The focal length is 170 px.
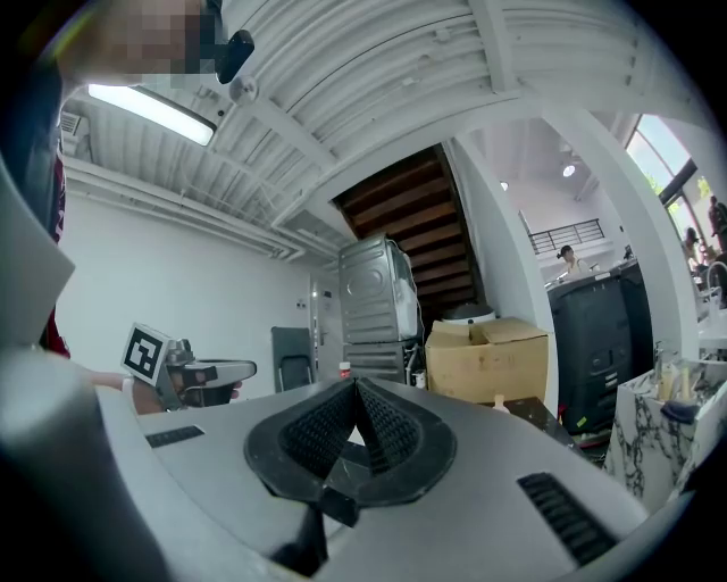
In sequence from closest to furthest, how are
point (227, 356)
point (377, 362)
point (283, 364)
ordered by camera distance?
point (377, 362) → point (227, 356) → point (283, 364)

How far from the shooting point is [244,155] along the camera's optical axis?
1.21 metres

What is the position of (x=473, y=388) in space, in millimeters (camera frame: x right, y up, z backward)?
(474, -424, -607)

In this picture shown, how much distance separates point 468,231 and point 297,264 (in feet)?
8.65

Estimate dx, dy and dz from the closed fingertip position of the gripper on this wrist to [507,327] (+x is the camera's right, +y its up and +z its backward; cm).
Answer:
(75.5, -14.4, -62.1)

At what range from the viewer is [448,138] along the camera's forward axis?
1096mm

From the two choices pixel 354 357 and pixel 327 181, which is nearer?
pixel 354 357

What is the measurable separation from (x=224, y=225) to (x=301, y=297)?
155.7 cm

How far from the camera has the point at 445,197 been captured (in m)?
1.65

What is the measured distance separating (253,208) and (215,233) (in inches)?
23.41

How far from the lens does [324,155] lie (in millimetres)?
1283

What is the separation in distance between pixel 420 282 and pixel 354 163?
1.85 metres

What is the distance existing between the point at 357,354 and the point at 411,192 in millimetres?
1717

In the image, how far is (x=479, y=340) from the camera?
101.7 cm

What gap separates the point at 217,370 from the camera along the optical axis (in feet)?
0.60

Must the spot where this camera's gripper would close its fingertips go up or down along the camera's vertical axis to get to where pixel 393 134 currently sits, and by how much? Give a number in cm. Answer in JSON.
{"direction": "up", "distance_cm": 130.9}

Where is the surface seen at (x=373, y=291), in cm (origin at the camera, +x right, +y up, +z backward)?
(7.4, -1.2, -126.8)

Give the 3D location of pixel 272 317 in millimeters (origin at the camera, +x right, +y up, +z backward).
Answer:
(-1293, -394, -2256)

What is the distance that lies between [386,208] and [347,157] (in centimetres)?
72.5

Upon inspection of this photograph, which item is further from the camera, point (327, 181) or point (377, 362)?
point (327, 181)

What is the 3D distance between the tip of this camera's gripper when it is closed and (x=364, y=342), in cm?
117.4

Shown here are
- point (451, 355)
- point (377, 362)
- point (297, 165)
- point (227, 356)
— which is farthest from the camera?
point (227, 356)

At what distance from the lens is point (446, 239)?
1.93m

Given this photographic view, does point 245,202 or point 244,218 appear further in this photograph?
point 244,218

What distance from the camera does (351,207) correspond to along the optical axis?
1906 mm

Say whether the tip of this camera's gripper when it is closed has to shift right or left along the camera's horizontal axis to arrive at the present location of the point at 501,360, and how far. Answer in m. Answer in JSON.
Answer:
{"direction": "right", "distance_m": 0.562}

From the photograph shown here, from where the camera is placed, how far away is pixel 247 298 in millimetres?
2030
